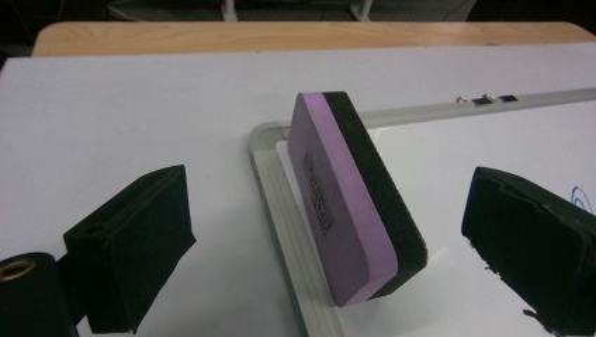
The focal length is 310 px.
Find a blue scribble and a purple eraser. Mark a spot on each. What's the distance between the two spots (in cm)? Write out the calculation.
Blue scribble: at (579, 194), depth ≈ 22.8 cm
Purple eraser: at (356, 252), depth ≈ 12.3 cm
Offset in the image plane ≈ 18.9 cm
Depth offset = 22.8 - 12.3 = 10.5 cm
Distance = √(offset in the image plane² + depth offset²) = √(18.9² + 10.5²) = 21.6 cm
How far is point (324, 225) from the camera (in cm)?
15.4
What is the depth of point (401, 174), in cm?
21.2
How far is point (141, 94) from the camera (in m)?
0.237
